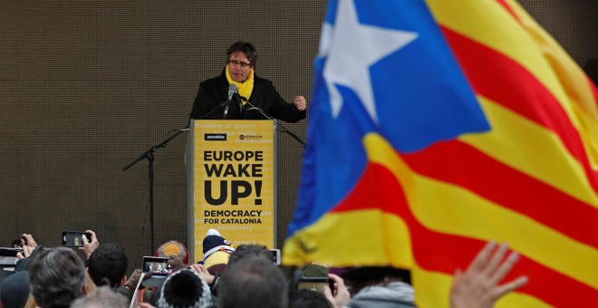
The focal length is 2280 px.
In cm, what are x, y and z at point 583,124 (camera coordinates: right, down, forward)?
(97, -10, 777)

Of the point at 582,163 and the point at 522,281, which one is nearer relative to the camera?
the point at 522,281

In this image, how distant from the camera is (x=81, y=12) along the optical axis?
2403cm

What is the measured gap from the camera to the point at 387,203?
23.5 feet

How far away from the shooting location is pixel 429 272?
22.7 feet

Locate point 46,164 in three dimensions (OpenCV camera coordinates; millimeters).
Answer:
(-2660, 110, 24078)

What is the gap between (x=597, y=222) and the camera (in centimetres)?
720

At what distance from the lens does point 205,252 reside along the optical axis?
1403cm

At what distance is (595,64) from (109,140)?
519 cm

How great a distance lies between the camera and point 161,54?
2403cm

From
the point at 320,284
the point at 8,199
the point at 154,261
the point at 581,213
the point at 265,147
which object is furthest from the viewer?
the point at 8,199

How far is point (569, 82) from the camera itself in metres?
7.75

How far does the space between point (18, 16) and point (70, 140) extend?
4.66 ft

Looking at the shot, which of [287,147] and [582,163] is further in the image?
[287,147]

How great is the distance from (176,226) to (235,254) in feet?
43.2

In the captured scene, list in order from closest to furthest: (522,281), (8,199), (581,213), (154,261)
(522,281) < (581,213) < (154,261) < (8,199)

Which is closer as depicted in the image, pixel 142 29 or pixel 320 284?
pixel 320 284

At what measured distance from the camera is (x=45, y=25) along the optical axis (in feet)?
78.9

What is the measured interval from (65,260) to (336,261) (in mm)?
2042

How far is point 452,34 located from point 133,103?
657 inches

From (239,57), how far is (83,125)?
21.6 feet

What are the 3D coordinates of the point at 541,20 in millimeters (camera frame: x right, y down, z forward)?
(2577, -1421, 24281)

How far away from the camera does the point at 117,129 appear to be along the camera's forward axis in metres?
24.1
